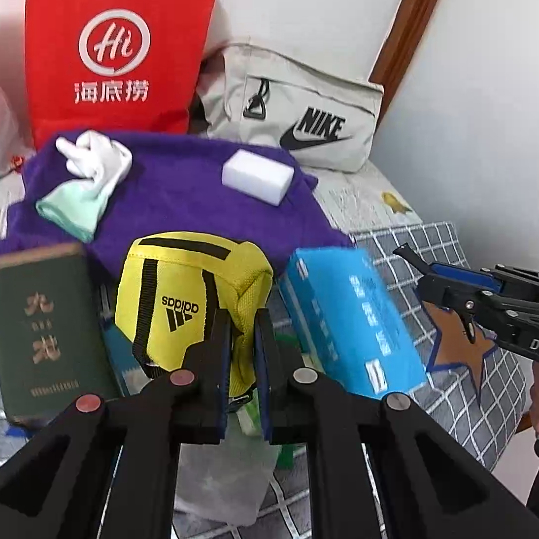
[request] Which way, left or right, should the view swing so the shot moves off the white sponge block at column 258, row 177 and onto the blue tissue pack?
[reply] right
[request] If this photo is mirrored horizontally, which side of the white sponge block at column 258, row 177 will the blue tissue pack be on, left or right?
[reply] left
